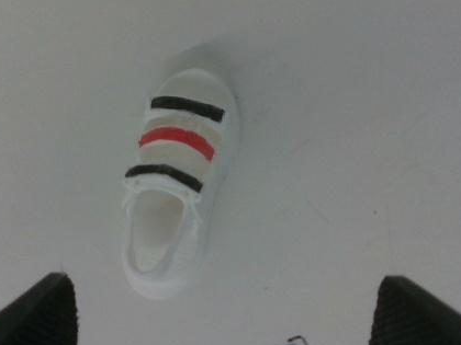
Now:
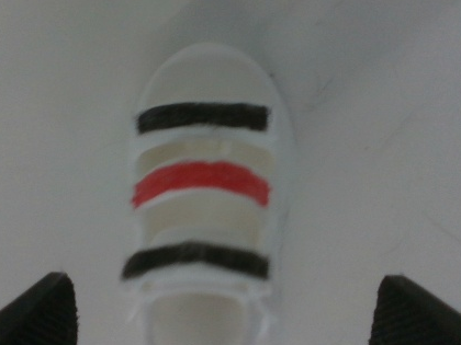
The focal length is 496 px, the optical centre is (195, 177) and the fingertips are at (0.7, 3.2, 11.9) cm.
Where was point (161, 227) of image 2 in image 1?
[151, 157]
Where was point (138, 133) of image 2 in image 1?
[151, 107]
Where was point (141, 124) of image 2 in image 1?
[153, 103]
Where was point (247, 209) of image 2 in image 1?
[199, 159]
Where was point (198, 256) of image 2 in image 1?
[166, 172]
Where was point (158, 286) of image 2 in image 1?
[143, 183]
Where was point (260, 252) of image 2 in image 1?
[200, 180]
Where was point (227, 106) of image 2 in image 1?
[202, 104]
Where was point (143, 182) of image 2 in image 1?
[147, 134]
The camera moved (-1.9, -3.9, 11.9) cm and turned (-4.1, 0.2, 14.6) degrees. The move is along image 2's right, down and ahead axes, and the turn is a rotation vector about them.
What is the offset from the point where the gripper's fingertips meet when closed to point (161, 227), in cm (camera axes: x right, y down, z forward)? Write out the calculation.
Match in image 1: (151, 157)
Lens distortion: small
Corrected for the turn = (151, 157) rotated by (4.1, -0.2, -14.6) degrees = (141, 134)
Shift in y = 134 - 227 = -93 px
Pixels from centre = 134 - 177 = -43 px
Depth = (focal length * move down - pixels from centre * move ahead) / shift = (496 * (-3.9) - (-43) * 11.9) / (-93) = (-1934.4 - (-511.7)) / (-93) = -1422.7 / (-93) = 15.3 cm
Right of the camera = (x - centre x) * depth / focal length = (161 - 195) * 15.3 / 496 = -1.0 cm
Down from the camera = (y - centre y) * depth / focal length = (227 - 177) * 15.3 / 496 = 1.5 cm
From the fingertips = (right, down, depth) - fingertips = (-1.0, 1.5, 15.3) - (0.7, 3.2, 11.9) = (-1.7, -1.7, 3.4) cm
Between the fingers? no
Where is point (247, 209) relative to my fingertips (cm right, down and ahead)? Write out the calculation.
Match in image 1: (199, 159)
Lens distortion: small
Corrected for the turn = (199, 159) rotated by (4.1, -0.2, -14.6) degrees = (188, 123)
Shift in y = 123 - 209 = -86 px
Pixels from centre = 123 - 177 = -54 px
Depth = (focal length * move down - pixels from centre * move ahead) / shift = (496 * (-3.9) - (-54) * 11.9) / (-86) = (-1934.4 - (-642.6)) / (-86) = -1291.8 / (-86) = 15.0 cm
Right of the camera = (x - centre x) * depth / focal length = (247 - 195) * 15.0 / 496 = 1.6 cm
Down from the camera = (y - centre y) * depth / focal length = (209 - 177) * 15.0 / 496 = 1.0 cm
From the fingertips = (right, down, depth) - fingertips = (1.6, 1.0, 15.0) - (0.7, 3.2, 11.9) = (0.9, -2.2, 3.1) cm
Between the fingers? no
